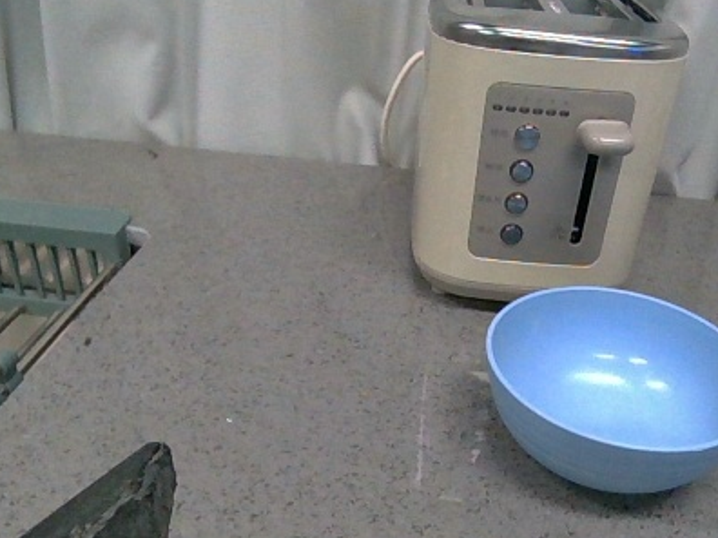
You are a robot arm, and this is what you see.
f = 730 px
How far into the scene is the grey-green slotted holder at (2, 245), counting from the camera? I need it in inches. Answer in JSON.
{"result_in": 24.6}

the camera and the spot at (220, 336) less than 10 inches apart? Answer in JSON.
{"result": false}

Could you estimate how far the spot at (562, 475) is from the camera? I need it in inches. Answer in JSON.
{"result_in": 12.9}

